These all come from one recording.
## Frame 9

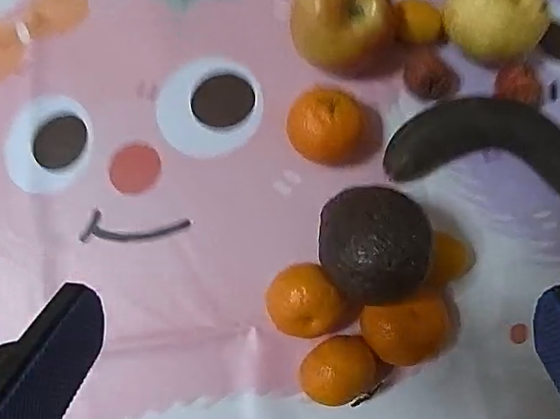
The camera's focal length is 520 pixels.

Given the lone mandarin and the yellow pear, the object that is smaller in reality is the lone mandarin.
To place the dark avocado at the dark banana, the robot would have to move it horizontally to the right in the image.
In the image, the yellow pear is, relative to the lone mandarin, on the right.
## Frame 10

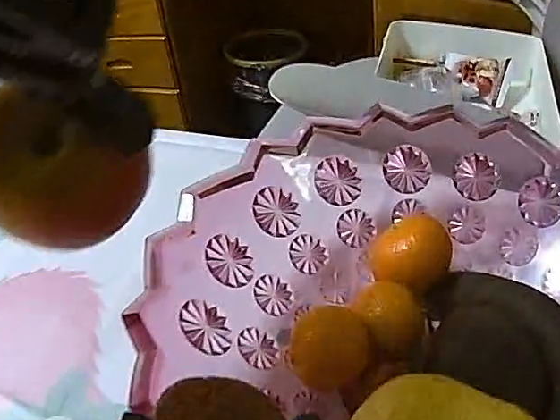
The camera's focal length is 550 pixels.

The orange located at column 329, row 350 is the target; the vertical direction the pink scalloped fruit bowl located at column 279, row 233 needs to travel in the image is down.
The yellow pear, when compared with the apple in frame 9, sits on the right.
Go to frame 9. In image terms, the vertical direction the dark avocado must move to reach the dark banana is up.
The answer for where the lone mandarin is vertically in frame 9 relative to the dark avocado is up.
